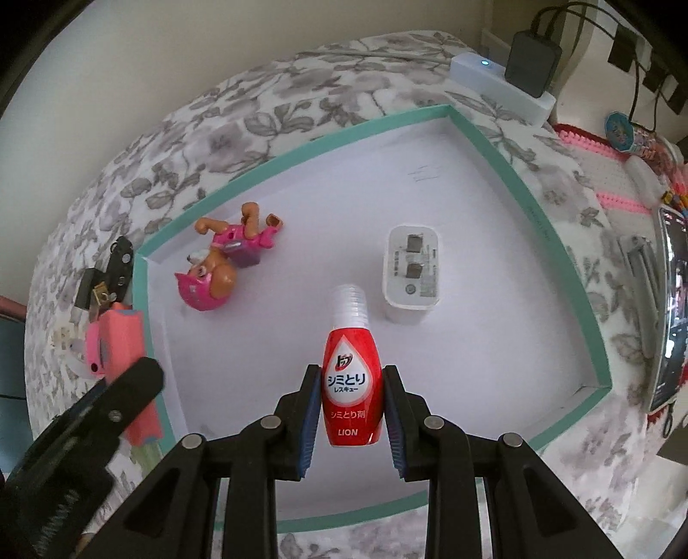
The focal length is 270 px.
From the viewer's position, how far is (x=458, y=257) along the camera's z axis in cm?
15.3

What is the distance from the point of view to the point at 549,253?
130 millimetres

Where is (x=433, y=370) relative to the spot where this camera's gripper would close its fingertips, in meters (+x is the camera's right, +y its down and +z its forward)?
(0.047, 0.002, 0.013)

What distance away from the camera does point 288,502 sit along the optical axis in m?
0.136

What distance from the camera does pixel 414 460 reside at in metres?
0.065

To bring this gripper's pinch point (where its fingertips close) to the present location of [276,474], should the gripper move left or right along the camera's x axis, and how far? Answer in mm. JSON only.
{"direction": "left", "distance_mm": 22}

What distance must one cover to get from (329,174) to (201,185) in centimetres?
13.4

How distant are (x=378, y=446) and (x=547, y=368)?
0.115 metres

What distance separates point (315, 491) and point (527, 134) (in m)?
0.336

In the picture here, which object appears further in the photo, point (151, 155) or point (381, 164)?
point (151, 155)

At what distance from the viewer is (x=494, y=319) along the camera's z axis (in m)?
0.142

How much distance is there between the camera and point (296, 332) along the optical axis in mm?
161

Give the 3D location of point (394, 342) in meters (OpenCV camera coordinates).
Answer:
(0.026, 0.023, 0.149)

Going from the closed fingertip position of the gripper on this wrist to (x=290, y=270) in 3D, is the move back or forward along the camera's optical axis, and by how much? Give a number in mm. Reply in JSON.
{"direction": "forward", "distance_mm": 41}

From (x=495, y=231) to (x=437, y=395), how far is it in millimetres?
112

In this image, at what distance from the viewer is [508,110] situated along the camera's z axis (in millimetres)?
176

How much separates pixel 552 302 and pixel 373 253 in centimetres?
12.5

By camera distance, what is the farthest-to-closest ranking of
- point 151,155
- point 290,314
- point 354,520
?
point 151,155 → point 290,314 → point 354,520

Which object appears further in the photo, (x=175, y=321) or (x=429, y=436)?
(x=175, y=321)

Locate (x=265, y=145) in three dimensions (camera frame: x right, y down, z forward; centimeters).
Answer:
(-7.7, -14.7, 20.7)

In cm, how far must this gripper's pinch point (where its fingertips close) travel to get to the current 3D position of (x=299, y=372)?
4.1

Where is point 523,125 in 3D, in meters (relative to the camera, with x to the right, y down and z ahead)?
(0.169, -0.171, 0.170)

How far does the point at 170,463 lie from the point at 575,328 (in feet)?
0.686

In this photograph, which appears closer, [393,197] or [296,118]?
[393,197]

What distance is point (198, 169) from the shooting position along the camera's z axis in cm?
22.0

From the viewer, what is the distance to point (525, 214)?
138mm

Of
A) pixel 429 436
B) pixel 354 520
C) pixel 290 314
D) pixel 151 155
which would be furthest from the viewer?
pixel 151 155
